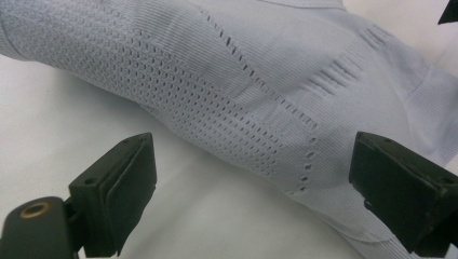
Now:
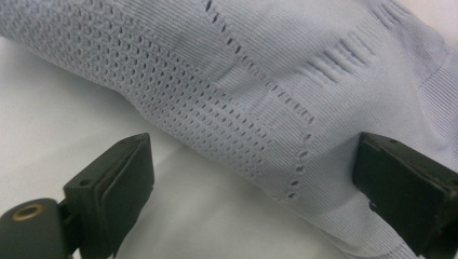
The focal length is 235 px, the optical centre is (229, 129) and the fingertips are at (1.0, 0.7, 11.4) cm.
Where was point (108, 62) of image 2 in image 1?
[150, 87]
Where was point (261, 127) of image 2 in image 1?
[274, 134]
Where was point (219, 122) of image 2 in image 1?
[238, 131]
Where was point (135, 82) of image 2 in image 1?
[170, 101]
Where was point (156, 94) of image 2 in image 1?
[186, 110]
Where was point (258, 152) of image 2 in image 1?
[272, 155]
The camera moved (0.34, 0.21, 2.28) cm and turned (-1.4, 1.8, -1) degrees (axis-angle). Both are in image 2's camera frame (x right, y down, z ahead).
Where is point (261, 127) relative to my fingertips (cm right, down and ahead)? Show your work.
Same point in image 1: (274, 134)
Lens distortion: small
Without the rotation = (274, 134) rotated by (1.4, -1.8, 1) degrees = (266, 129)
Disparity in x = 266 - 261 = 5 px, too small to triangulate
Estimated depth ≈ 8.3 cm
Right of the camera = (x - centre x) · depth / focal length = (261 - 229) · 8.3 / 235 = 1.1 cm
Down from the camera = (y - centre y) · depth / focal length = (127 - 129) · 8.3 / 235 = -0.1 cm
From the fingertips = (right, down, depth) - fingertips = (1.1, -0.1, 8.3) - (1.0, 0.7, 11.4) = (0.1, -0.8, -3.1) cm
Would closing now pinch that exact spot? maybe
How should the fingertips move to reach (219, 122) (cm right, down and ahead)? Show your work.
Same point in image 1: (238, 131)
Lens distortion: small, but the shift is too small to rely on once the turn is undone
Estimated depth ≈ 8.7 cm
Right of the camera = (x - centre x) · depth / focal length = (219 - 229) · 8.7 / 235 = -0.4 cm
Down from the camera = (y - centre y) · depth / focal length = (122 - 129) · 8.7 / 235 = -0.3 cm
From the fingertips = (right, down, depth) - fingertips = (-0.4, -0.3, 8.7) - (1.0, 0.7, 11.4) = (-1.4, -1.0, -2.7) cm
Would closing now pinch that exact spot? maybe
